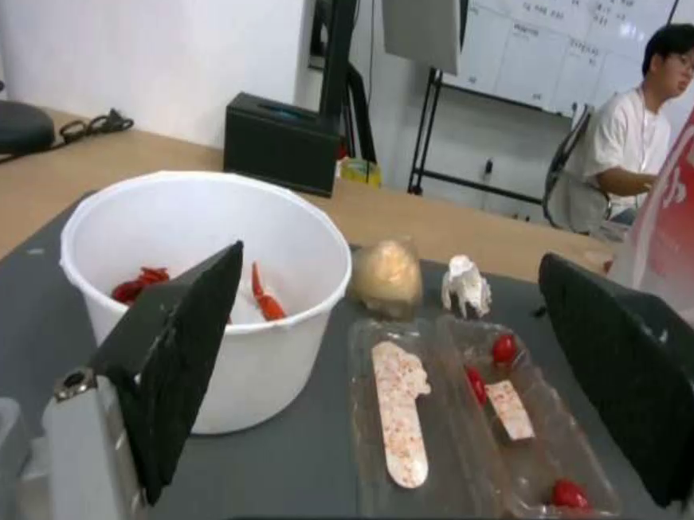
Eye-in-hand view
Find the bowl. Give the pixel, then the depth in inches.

(297, 248), 16.0 inches

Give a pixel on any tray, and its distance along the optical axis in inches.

(472, 425), 12.9 inches

